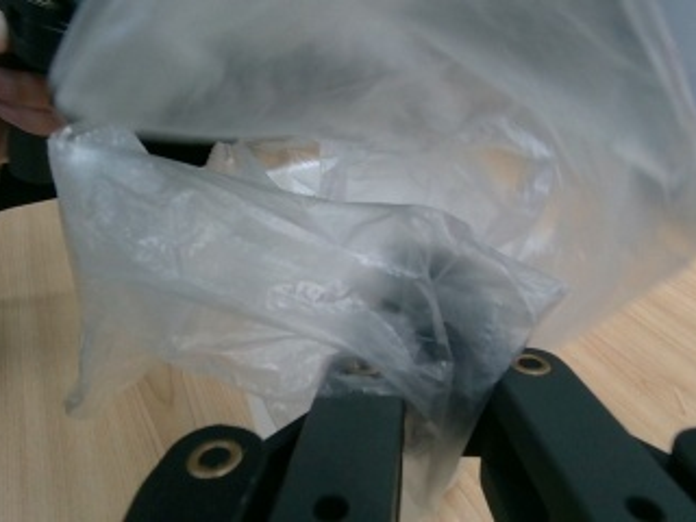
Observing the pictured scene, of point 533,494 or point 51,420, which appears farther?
point 51,420

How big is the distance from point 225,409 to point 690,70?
179.4 centimetres

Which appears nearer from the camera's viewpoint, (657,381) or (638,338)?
(657,381)

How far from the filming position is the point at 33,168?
24.5cm

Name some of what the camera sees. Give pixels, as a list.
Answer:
- bag (353,218)

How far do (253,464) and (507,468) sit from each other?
36 millimetres

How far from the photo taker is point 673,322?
0.363 meters

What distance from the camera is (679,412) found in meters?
0.300

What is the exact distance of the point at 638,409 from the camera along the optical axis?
0.986 feet

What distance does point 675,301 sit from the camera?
385 mm

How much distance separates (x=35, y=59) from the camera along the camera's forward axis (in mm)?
188

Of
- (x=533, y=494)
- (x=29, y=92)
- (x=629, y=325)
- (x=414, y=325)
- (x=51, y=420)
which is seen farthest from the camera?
(x=629, y=325)

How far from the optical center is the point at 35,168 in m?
0.245

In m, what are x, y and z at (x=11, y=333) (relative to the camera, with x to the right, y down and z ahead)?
(-0.240, 0.052, 0.351)

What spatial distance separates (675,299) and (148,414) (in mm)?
417

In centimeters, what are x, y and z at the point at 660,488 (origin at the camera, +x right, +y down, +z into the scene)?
(3.2, 2.4, 4.7)

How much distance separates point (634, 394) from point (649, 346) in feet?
0.177

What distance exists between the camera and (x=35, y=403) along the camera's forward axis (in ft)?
1.002
